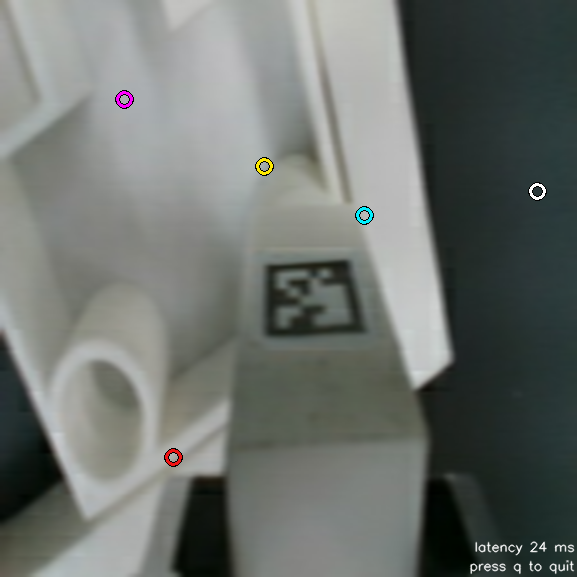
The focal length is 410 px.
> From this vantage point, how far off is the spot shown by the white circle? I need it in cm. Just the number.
16
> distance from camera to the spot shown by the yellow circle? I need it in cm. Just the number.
15
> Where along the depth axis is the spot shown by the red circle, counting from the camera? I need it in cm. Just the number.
14
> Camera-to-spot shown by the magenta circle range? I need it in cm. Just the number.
14
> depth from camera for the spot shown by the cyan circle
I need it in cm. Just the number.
13
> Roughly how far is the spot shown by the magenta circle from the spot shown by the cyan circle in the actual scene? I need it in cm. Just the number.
8
